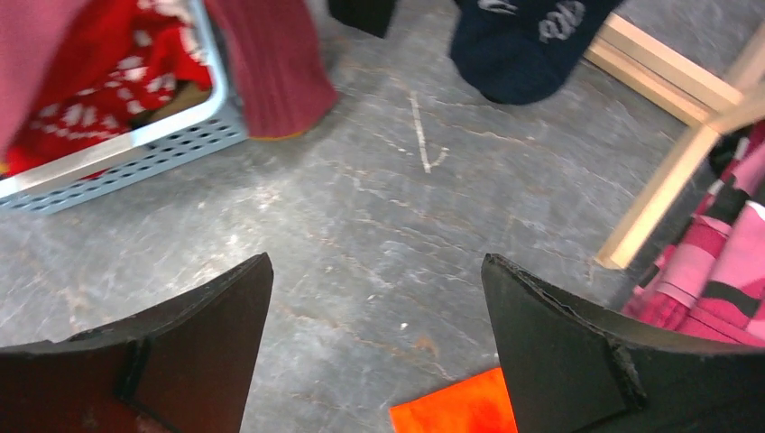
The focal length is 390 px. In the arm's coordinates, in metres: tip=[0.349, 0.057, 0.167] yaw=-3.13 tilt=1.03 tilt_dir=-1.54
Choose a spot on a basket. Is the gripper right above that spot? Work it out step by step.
Basket: pixel (163, 139)
Going straight down, the gripper lands at: (384, 268)
Offset right in the image ≈ -0.148 m
Offset up in the image ≈ 0.086 m
Image right, in the arm's axes = (cos(yaw), sin(yaw)) = (cos(-3.13), sin(-3.13)) = (-1.000, -0.012)
Image up, in the arm's axes = (-sin(yaw), cos(yaw)) = (0.012, -1.000)
Move = offset right · image right + offset up · image up = -0.148 · (-1.000, -0.012) + 0.086 · (0.012, -1.000) = (0.149, -0.084) m
New position = tip + move = (0.349, 0.057) + (0.149, -0.084) = (0.498, -0.027) m
Distance to move = √(0.149² + (-0.084)²) = 0.171 m
Lined up (within 0.02 m)? 0.171 ≥ 0.02, so no
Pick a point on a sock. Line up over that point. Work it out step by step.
Sock: pixel (521, 41)
Going straight down, the gripper lands at: (384, 268)
Offset right in the image ≈ 0.081 m
Offset up in the image ≈ 0.128 m
Image right, in the arm's axes = (cos(yaw), sin(yaw)) = (cos(-3.13), sin(-3.13)) = (-1.000, -0.012)
Image up, in the arm's axes = (-sin(yaw), cos(yaw)) = (0.012, -1.000)
Move = offset right · image right + offset up · image up = 0.081 · (-1.000, -0.012) + 0.128 · (0.012, -1.000) = (-0.079, -0.129) m
New position = tip + move = (0.349, 0.057) + (-0.079, -0.129) = (0.270, -0.072) m
Distance to move = √((-0.079)² + (-0.129)²) = 0.151 m
Lined up to begin with (within 0.02 m)? 0.151 ≥ 0.02, so no
